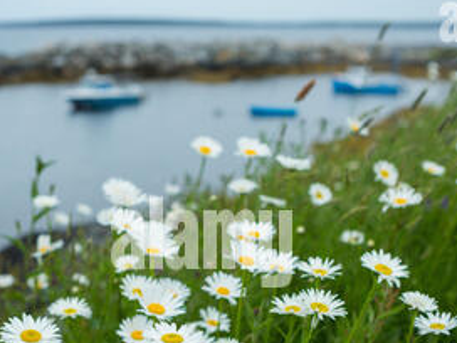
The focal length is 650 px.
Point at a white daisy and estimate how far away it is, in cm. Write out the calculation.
Location: (29, 333)
Edge pixels: (0, 333), (59, 333)
Apparent span = 59 - 0 = 59 px
Actual span ≈ 4.9 cm
Depth = focal length * actual span / apparent span = 650 * 4.9 / 59 = 54.0 cm
